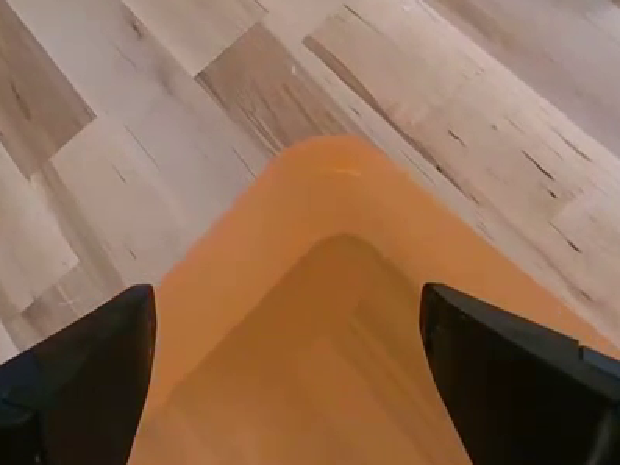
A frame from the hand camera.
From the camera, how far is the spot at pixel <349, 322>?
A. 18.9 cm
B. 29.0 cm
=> A.
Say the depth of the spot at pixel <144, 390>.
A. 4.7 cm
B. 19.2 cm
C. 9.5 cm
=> C.
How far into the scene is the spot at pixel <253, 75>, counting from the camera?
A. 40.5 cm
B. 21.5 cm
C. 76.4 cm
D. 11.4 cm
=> B.
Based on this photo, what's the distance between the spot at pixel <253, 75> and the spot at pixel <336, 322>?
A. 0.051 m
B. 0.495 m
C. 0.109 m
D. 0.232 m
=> C.
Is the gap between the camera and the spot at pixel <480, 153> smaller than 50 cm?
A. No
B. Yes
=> B.
